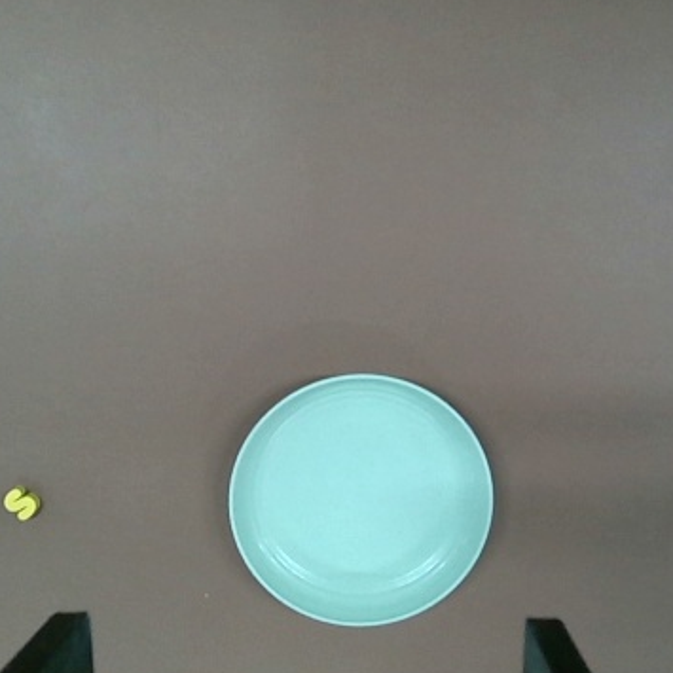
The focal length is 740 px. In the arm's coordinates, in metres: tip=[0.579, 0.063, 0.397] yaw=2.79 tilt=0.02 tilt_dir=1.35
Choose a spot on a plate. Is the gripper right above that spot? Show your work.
Plate: at (361, 501)
Going straight down, the gripper lands at: (341, 378)
Offset right in the picture ~ 0.013 m
Offset up in the picture ~ -0.101 m
Picture right, in the arm's axes = (cos(yaw), sin(yaw)) = (cos(2.79), sin(2.79)) = (-0.939, 0.344)
Picture up, in the arm's axes = (-sin(yaw), cos(yaw)) = (-0.344, -0.939)
Move = offset right * picture right + offset up * picture up = 0.013 * (-0.939, 0.344) + (-0.101) * (-0.344, -0.939) = (0.023, 0.099) m
New position = tip + move = (0.579, 0.063) + (0.023, 0.099) = (0.602, 0.162) m
Length of the move = sqrt(0.023**2 + 0.099**2) = 0.102 m
Lined up (within 0.02 m)? 0.102 >= 0.02, so no
